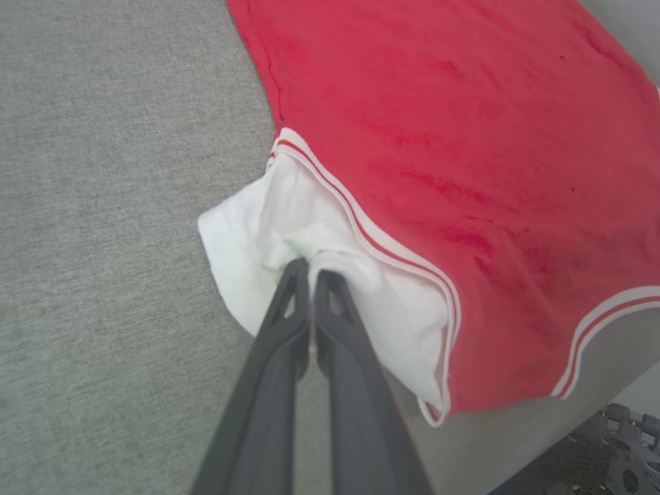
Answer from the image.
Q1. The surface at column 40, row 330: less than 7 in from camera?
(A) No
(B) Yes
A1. (B)

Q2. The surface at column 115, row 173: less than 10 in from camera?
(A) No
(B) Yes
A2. (B)

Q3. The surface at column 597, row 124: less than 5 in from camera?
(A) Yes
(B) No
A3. (B)

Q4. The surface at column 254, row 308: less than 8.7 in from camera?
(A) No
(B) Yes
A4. (B)

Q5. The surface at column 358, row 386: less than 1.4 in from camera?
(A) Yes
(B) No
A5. (B)

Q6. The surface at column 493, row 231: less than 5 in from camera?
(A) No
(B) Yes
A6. (A)

